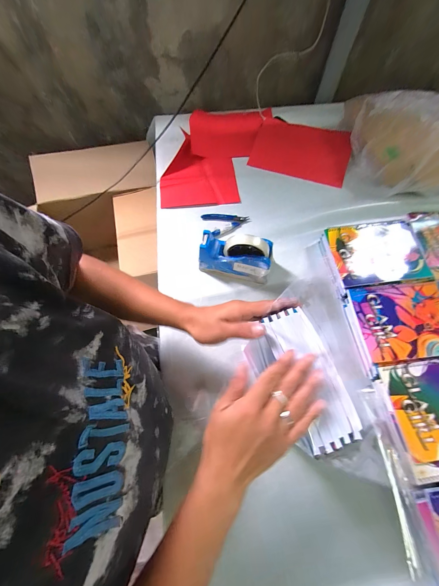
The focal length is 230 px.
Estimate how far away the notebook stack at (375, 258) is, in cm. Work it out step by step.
Edge pixels: (324, 257), (421, 247)
Real span across the line of sight ≈ 22.3 cm
Span in the image = sqrt((421 - 324)^2 + (257 - 247)^2) = 98 px
Depth = focal length * real span / span in the image = 230 * 22.3 / 98 = 52.3 cm
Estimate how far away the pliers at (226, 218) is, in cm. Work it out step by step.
Edge pixels: (201, 218), (249, 221)
Real span across the line of sight ≈ 12.4 cm
Span in the image = sqrt((249 - 201)^2 + (221 - 218)^2) = 48 px
Depth = focal length * real span / span in the image = 230 * 12.4 / 48 = 59.4 cm
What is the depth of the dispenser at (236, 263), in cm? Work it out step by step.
Edge pixels: (199, 247), (271, 262)
Real span across the line of sight ≈ 15.7 cm
Span in the image = sqrt((271 - 199)^2 + (262 - 247)^2) = 74 px
Depth = focal length * real span / span in the image = 230 * 15.7 / 74 = 48.8 cm
